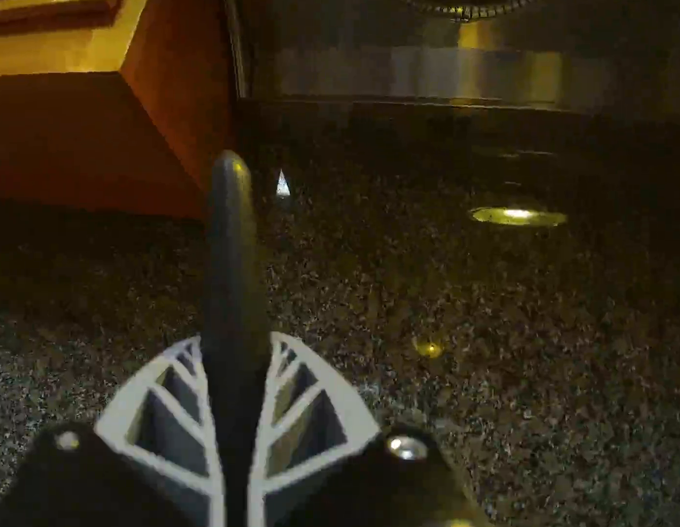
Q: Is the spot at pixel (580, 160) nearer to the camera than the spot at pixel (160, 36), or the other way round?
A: the spot at pixel (160, 36)
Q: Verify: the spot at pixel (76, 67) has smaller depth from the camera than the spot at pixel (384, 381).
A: yes
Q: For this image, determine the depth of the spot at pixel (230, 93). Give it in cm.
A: around 55.9 centimeters
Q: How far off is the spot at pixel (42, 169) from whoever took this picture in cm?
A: around 48.7 centimeters
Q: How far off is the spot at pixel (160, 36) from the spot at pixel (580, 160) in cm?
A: around 47.6 centimeters
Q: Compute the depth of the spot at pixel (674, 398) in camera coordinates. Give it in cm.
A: around 48.3 centimeters
